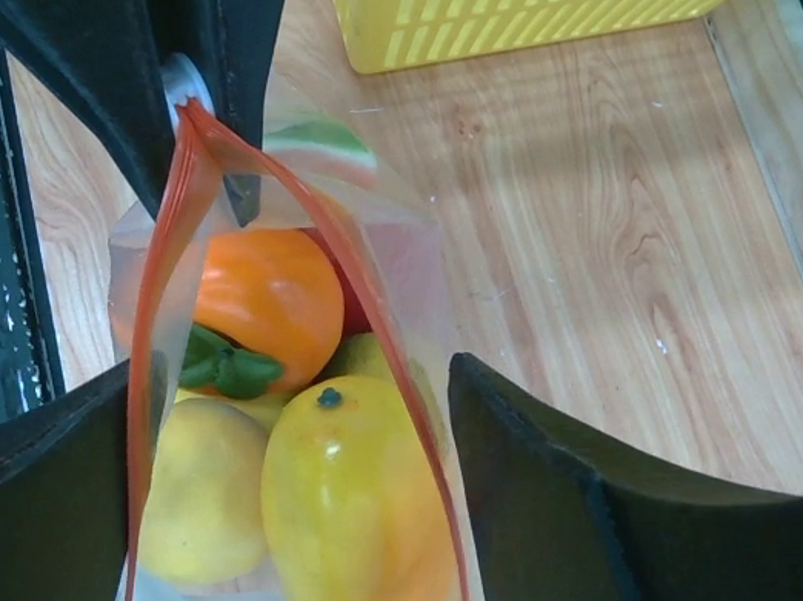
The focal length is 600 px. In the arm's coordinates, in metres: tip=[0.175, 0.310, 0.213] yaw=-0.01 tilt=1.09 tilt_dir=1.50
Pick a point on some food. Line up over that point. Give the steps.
Food: pixel (203, 524)
Going straight down, the gripper lands at: (291, 384)
Error right in the picture ≈ -0.027 m
Error up in the picture ≈ -0.045 m
Picture right, in the arm's axes = (cos(yaw), sin(yaw)) = (cos(-0.01), sin(-0.01)) = (1.000, -0.010)
Picture up, in the arm's axes = (-sin(yaw), cos(yaw)) = (0.010, 1.000)
Move = error right × picture right + error up × picture up = -0.027 × (1.000, -0.010) + (-0.045) × (0.010, 1.000) = (-0.027, -0.045) m
New position = tip + move = (0.175, 0.310) + (-0.027, -0.045) = (0.148, 0.265) m
Length of the move = √((-0.027)² + (-0.045)²) = 0.052 m
Lined up to begin with (within 0.02 m)? 0.052 ≥ 0.02, so no
